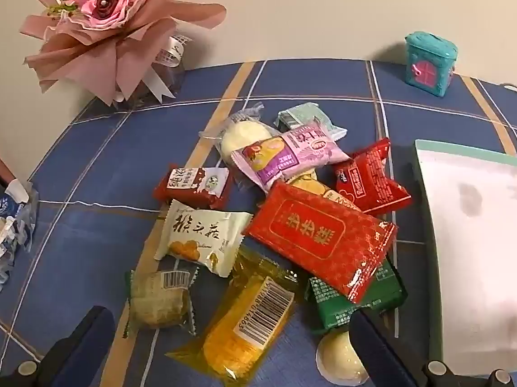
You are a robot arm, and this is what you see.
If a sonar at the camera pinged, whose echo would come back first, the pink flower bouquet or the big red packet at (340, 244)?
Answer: The big red packet
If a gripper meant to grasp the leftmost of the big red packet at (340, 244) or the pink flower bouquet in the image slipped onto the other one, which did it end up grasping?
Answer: The big red packet
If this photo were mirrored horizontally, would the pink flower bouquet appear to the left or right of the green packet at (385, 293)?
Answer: Right
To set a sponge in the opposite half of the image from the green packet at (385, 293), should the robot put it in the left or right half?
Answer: Left
